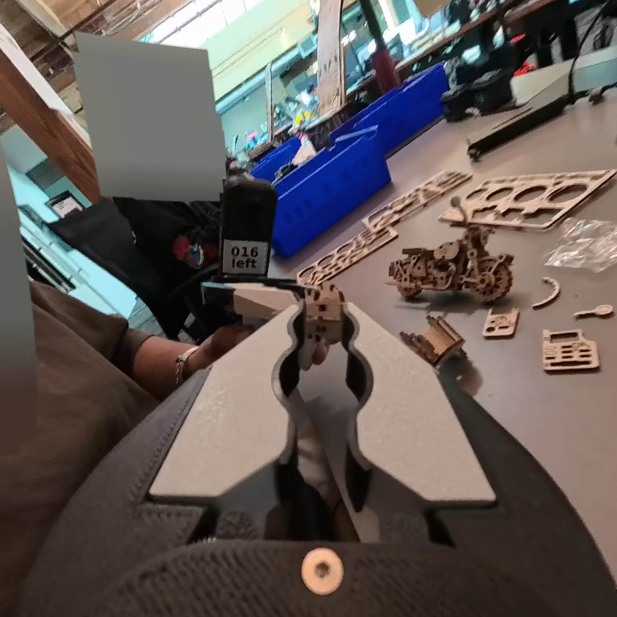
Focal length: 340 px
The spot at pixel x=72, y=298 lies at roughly 38.3 cm from the camera.
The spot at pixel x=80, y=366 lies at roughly 28.7 cm from the camera.
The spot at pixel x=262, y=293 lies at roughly 20.5 cm from the camera.
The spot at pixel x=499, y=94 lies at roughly 69.3 cm from the camera.
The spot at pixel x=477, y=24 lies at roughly 206.5 cm from the camera.
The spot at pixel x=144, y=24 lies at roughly 519.5 cm from the camera.
